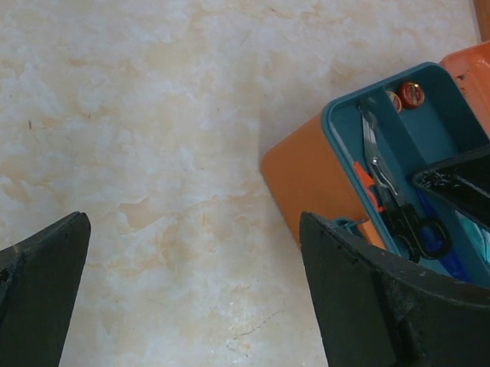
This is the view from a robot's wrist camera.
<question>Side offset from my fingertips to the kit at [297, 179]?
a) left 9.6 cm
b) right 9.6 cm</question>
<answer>b</answer>
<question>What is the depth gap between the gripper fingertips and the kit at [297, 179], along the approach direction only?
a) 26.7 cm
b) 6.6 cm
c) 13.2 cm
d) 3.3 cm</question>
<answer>c</answer>
